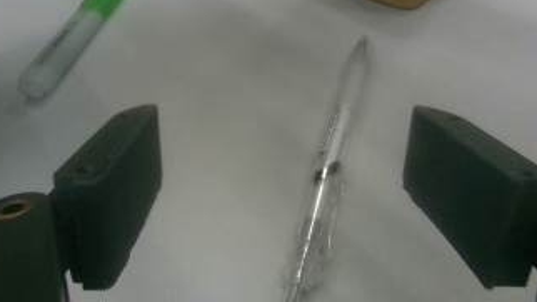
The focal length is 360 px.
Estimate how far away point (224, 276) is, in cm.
15.5
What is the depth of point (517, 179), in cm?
6.5
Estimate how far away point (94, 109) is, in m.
0.24
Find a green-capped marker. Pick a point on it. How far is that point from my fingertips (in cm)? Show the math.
Where the fingertips would meet: at (278, 123), depth ≈ 11.2 cm
Green-capped marker: at (67, 39), depth ≈ 26.7 cm
Forward = object depth − fingertip depth = 26.7 − 11.2 = 15.5 cm
Right of the fingertips ≈ -14.3 cm
Down from the fingertips ≈ -5.3 cm
Distance = √(forward² + right² + down²) = √(15.5² + (-14.3)² + (-5.3)²) = 21.7 cm
